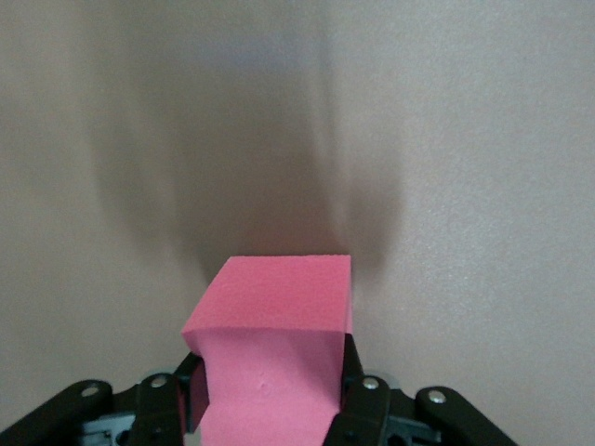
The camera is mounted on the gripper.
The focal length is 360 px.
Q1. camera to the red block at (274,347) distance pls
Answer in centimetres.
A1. 12.4 centimetres

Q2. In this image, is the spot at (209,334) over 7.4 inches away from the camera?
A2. nope

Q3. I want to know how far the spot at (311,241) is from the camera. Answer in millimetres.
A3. 171 millimetres

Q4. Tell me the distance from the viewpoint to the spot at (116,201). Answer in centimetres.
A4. 18.3 centimetres

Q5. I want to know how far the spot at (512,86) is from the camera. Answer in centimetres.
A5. 14.0 centimetres

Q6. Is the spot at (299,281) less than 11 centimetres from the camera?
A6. nope

